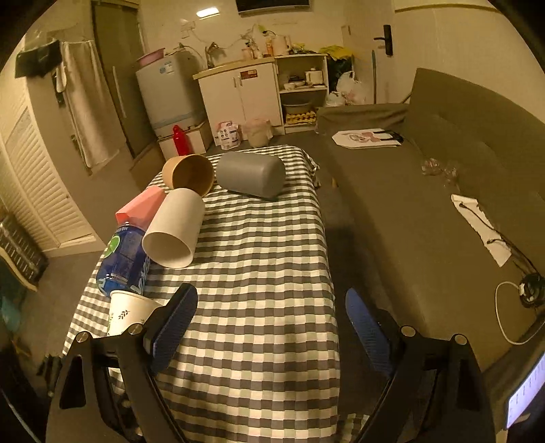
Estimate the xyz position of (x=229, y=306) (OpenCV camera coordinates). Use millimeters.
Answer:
(-47, 84, 216)

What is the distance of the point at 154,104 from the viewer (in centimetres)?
150.4

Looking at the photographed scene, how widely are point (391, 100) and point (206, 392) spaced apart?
1.753m

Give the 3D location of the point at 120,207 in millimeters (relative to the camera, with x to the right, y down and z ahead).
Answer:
(-1121, -162, 1248)

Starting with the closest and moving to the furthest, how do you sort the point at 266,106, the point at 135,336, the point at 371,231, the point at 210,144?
the point at 135,336 → the point at 371,231 → the point at 266,106 → the point at 210,144

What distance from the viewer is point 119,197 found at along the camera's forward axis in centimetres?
124.1

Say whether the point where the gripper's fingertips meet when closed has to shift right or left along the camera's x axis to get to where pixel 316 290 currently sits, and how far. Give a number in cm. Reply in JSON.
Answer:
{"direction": "right", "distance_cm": 4.6}

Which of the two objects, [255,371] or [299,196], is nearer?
[255,371]

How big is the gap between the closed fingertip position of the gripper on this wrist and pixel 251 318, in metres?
0.093

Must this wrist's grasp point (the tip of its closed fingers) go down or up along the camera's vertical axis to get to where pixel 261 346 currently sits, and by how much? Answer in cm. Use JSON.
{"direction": "down", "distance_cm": 7.5}

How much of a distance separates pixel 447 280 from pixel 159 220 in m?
0.603

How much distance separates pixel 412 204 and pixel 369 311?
64.6 centimetres

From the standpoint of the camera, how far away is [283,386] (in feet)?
0.480

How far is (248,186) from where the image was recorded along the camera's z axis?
325mm

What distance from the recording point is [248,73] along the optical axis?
1.506m

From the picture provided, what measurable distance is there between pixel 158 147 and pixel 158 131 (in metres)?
0.175

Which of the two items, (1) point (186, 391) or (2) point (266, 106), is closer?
(1) point (186, 391)

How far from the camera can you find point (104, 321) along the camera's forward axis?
206mm

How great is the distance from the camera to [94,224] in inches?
38.42

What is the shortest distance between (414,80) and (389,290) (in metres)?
1.075

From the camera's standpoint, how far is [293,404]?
13.2 centimetres

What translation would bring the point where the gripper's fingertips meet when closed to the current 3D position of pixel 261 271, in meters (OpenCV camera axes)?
(-0.014, 0.013, 0.112)

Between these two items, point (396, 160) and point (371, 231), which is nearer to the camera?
point (371, 231)

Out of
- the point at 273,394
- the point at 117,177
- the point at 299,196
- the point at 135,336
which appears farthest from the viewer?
the point at 117,177

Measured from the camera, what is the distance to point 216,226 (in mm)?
314

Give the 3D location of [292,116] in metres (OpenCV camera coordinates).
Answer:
(0.194, -1.117, 1.871)

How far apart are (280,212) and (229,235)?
8.3 cm
